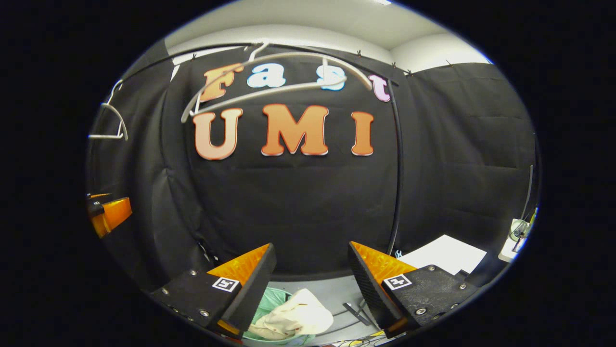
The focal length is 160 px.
the spot at (196, 233) distance from lens (inches) = 30.0
the spot at (310, 165) z distance from camera (inches) = 32.6
viewer distance to the spot at (332, 154) (inches) = 33.1
the spot at (310, 165)–the spot at (196, 233) distance (inches) = 35.9
viewer distance to the spot at (181, 217) (inches) = 26.5
the spot at (360, 158) or the spot at (398, 249) in front = spot at (360, 158)
the spot at (360, 158) to the spot at (181, 217) dist (inches) = 46.4
the spot at (289, 201) depth (from camera) (inches) = 33.2
